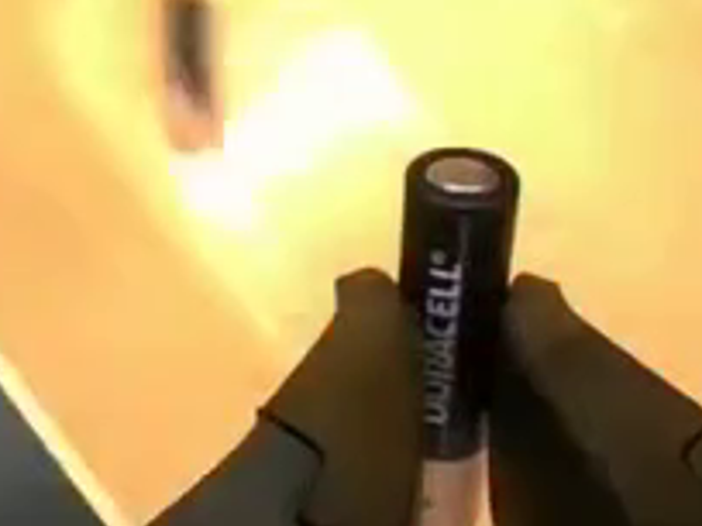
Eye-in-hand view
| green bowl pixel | not in this picture |
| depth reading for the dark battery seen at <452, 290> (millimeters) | 97 |
